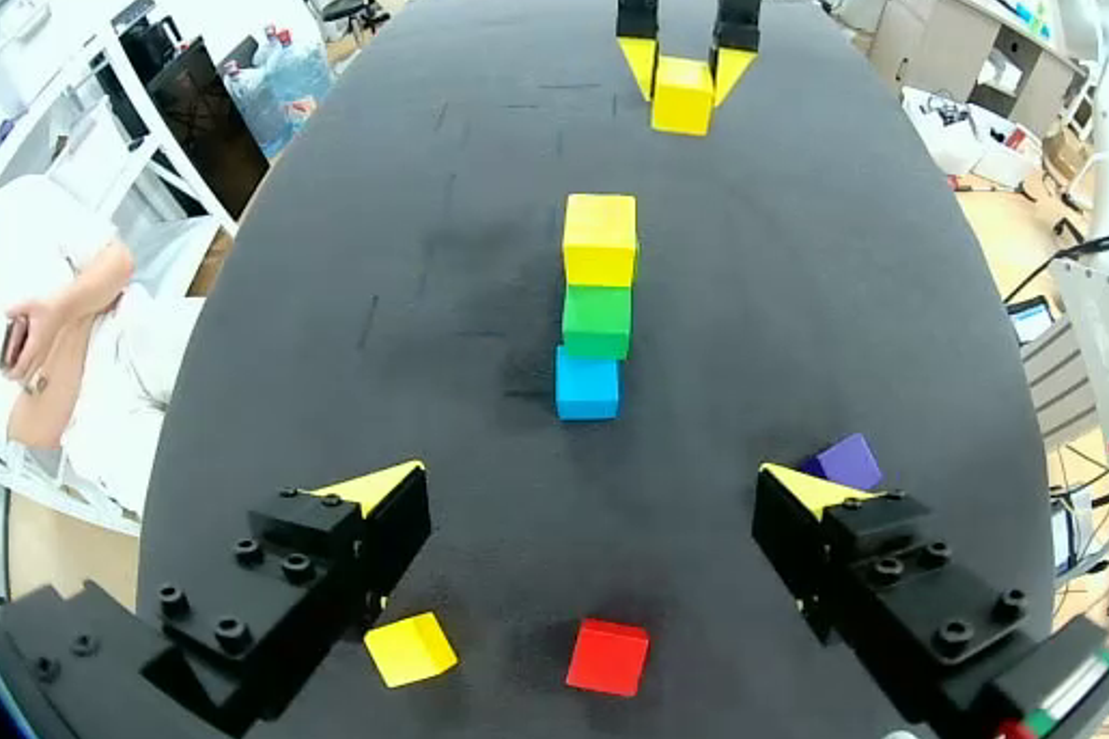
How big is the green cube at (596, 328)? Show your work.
Actual size ≈ 3.4 cm
Opposite edges: (596, 287), (596, 358)
Size in the image = 358 - 287 = 71 px
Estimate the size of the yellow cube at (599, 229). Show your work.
Actual size ≈ 4.1 cm
Opposite edges: (599, 194), (599, 285)
Size in the image = 285 - 194 = 91 px
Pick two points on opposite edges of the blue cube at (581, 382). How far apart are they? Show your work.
Actual size ≈ 3.0 cm
Opposite edges: (556, 382), (619, 382)
Size in the image = 619 - 556 = 63 px
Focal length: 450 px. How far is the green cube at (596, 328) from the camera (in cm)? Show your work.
Distance = focal length · actual size / size in the image = 450 · 3.4 / 71 = 21.5 cm
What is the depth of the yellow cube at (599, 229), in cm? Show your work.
Distance = focal length · actual size / size in the image = 450 · 4.1 / 91 = 20.3 cm
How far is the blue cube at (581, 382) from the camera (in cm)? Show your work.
Distance = focal length · actual size / size in the image = 450 · 3.0 / 63 = 21.4 cm
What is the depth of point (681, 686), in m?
0.162
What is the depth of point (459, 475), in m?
0.224
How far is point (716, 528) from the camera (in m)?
0.206
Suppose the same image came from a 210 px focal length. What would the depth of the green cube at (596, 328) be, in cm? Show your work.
Distance = focal length · actual size / size in the image = 210 · 3.4 / 71 = 10.1 cm
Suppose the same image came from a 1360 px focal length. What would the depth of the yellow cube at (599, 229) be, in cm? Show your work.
Distance = focal length · actual size / size in the image = 1360 · 4.1 / 91 = 61.3 cm
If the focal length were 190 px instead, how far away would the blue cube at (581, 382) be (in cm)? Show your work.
Distance = focal length · actual size / size in the image = 190 · 3.0 / 63 = 9.0 cm
